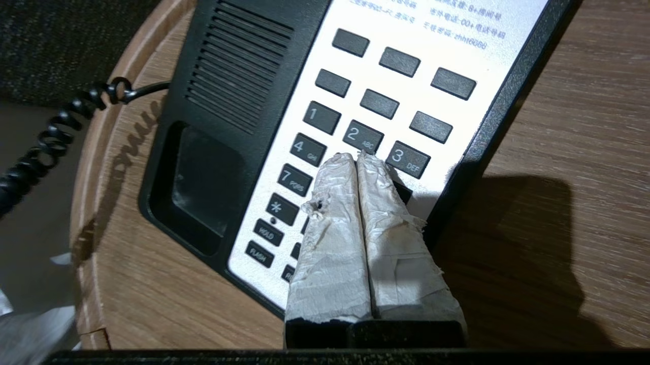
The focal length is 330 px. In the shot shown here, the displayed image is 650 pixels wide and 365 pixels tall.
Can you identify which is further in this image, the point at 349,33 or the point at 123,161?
the point at 123,161

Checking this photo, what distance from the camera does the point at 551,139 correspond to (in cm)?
13.7

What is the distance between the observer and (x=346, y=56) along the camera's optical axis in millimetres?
135

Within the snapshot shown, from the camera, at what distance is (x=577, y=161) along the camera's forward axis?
13.5cm

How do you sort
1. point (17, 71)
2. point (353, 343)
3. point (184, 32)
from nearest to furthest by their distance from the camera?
1. point (353, 343)
2. point (184, 32)
3. point (17, 71)

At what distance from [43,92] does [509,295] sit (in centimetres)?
56.9

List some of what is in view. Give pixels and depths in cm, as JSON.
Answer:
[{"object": "white keypad", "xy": [396, 91], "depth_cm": 12.9}]

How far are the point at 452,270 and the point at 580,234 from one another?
0.176ft

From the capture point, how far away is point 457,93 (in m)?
0.120

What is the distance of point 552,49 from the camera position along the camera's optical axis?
135mm

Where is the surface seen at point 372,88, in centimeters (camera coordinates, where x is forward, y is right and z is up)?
(13.2, 1.9, 3.8)

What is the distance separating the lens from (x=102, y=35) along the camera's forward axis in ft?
1.572

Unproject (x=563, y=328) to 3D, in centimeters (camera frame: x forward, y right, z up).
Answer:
(13.9, 10.2, -6.2)

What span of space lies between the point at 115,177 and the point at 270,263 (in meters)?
0.140

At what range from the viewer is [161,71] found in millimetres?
203

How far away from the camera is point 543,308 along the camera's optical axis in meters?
0.142
